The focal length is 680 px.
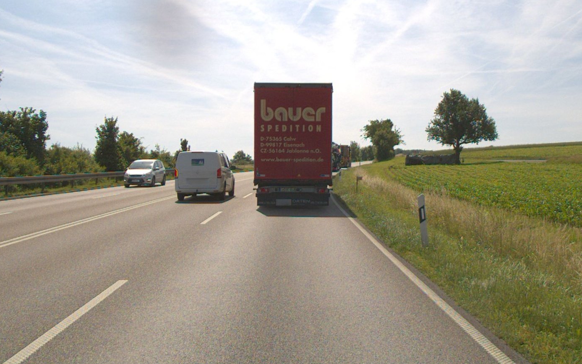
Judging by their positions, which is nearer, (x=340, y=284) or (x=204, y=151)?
(x=340, y=284)

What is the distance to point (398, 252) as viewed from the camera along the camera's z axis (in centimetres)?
1164

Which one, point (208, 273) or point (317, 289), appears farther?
point (208, 273)

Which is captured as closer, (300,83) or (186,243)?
(186,243)

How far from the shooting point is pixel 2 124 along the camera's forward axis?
40.1m

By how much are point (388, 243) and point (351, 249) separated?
121 cm

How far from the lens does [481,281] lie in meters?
8.18

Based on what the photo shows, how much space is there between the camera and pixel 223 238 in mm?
13670

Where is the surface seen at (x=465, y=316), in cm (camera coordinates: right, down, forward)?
(176, 129, 690)

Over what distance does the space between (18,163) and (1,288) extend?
30.2 metres

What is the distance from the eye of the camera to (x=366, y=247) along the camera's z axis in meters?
12.3

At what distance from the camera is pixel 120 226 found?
1616 cm

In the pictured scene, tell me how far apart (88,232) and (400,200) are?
13017 mm

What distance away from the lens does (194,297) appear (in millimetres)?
7727

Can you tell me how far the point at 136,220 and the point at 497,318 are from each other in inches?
496

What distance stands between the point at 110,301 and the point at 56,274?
233cm

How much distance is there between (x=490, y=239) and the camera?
13.0 metres

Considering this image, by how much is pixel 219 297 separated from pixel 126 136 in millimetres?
53746

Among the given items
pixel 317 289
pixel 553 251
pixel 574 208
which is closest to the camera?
pixel 317 289

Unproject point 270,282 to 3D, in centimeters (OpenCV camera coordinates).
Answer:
(-26, 122, 868)

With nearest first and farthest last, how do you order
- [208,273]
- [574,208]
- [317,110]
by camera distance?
[208,273]
[317,110]
[574,208]

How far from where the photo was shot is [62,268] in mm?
9805

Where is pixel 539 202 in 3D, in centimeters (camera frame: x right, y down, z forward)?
(1086, 85, 2962)
